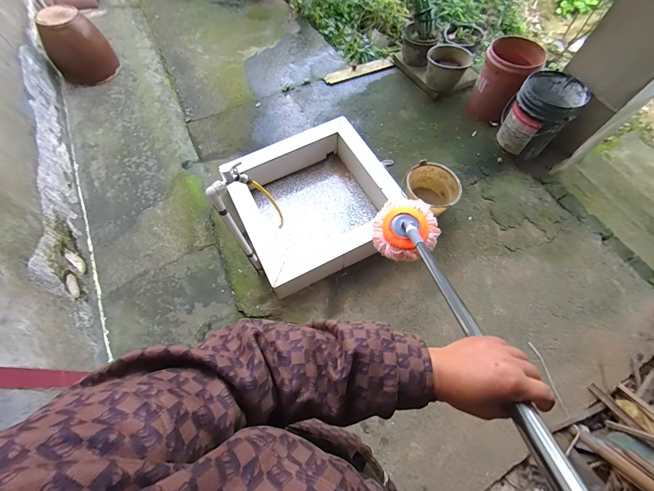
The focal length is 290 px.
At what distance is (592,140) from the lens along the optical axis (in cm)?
169.2

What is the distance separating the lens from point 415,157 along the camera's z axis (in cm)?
180.2

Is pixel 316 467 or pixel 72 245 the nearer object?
pixel 316 467

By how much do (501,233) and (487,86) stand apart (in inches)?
36.01

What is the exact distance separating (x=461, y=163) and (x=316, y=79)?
122.3cm

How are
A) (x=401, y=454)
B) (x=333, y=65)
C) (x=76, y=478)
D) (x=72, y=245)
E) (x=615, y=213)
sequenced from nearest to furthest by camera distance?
(x=76, y=478) → (x=401, y=454) → (x=72, y=245) → (x=615, y=213) → (x=333, y=65)

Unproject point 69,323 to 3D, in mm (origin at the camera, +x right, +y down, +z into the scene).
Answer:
(-975, 296, 1111)

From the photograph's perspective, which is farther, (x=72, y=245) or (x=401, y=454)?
(x=72, y=245)

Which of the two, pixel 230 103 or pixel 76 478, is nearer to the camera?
pixel 76 478

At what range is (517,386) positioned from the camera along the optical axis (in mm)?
282

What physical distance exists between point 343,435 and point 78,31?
2.764m

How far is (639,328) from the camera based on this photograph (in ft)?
4.449

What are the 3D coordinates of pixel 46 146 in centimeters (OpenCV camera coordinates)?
(-143.0, -50.5, 149.6)

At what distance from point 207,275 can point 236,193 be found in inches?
17.22

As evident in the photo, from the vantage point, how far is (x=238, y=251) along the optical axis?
1.499 metres

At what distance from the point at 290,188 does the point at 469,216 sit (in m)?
1.000

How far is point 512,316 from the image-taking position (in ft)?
4.456

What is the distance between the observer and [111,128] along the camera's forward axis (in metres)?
1.809

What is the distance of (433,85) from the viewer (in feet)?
6.432

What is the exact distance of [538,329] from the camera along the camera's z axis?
1.339m

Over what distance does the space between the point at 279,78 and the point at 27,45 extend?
5.007ft

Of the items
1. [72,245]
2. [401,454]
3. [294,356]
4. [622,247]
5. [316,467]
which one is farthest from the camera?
[622,247]

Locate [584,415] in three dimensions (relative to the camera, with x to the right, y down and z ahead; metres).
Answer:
(1.040, 0.686, 1.181)
